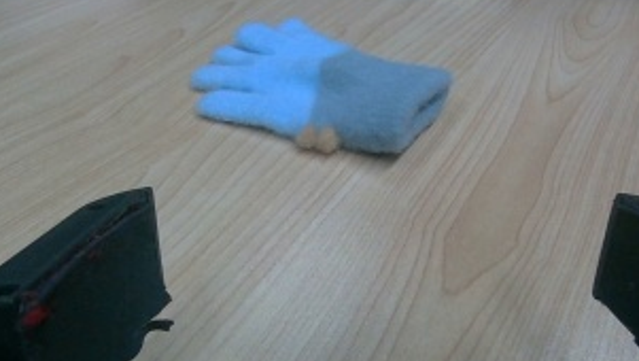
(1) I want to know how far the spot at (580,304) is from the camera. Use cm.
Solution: 13.6 cm
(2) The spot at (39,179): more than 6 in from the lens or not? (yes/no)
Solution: Yes
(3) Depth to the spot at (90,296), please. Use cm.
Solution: 6.9 cm
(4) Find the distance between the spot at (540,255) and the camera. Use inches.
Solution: 6.0 in
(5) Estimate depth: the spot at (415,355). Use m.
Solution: 0.128 m
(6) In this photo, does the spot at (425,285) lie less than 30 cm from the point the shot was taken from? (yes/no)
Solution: Yes
